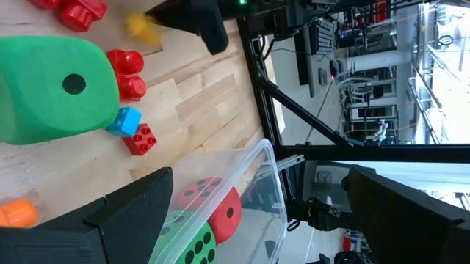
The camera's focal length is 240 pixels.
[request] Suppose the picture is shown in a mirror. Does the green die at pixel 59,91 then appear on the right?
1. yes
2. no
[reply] 1
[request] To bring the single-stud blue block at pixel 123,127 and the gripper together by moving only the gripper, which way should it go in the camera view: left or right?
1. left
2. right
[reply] 1
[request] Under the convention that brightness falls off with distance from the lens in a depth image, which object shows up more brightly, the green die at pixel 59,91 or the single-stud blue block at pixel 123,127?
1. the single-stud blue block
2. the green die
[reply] 2
